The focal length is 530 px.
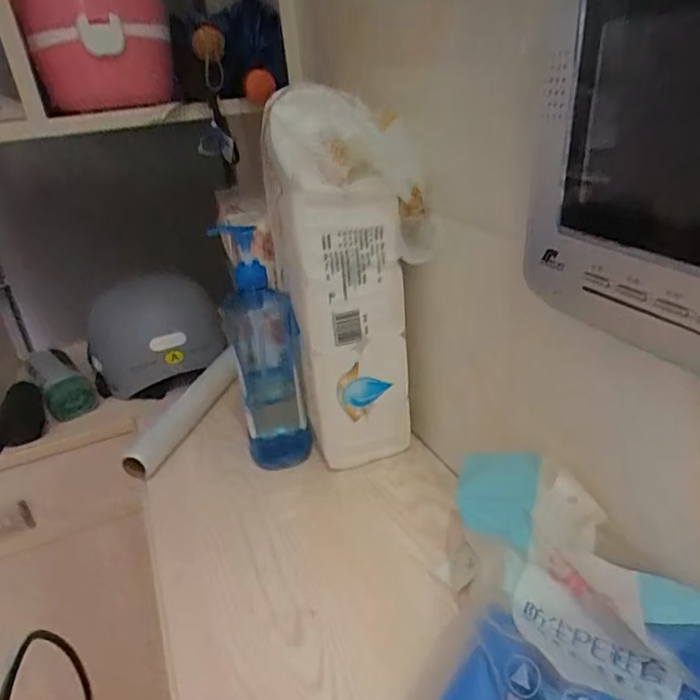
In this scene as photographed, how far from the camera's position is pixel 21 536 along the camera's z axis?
0.772 metres

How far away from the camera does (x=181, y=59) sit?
2.366 feet

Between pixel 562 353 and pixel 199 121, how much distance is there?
1.724 feet

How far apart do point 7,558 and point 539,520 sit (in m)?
0.755

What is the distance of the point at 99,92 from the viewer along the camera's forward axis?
670 mm

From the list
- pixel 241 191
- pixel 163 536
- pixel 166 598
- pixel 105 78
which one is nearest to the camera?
pixel 166 598

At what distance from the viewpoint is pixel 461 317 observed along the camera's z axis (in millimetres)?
592

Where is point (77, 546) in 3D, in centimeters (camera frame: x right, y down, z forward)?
(-41.1, 29.6, 80.2)

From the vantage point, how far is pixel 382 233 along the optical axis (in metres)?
0.504

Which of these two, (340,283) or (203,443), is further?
(203,443)

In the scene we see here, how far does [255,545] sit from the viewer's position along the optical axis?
53.6cm

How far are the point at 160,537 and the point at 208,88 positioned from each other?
0.549 meters

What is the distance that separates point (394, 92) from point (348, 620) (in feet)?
1.801

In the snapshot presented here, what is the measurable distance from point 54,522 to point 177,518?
0.327 m

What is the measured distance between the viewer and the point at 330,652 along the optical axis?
1.411ft

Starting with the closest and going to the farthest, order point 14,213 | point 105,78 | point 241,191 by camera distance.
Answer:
point 105,78 < point 241,191 < point 14,213

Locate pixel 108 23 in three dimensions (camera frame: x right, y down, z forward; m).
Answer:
(-0.285, -0.385, 0.627)

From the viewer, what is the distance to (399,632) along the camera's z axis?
17.15 inches

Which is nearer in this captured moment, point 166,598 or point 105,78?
point 166,598

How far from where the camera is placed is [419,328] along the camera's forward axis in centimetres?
62.9

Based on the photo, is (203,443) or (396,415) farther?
(203,443)

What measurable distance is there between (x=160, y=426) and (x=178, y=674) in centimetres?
39.5

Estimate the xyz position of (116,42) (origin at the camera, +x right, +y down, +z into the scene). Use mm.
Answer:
(-277, -365, 631)
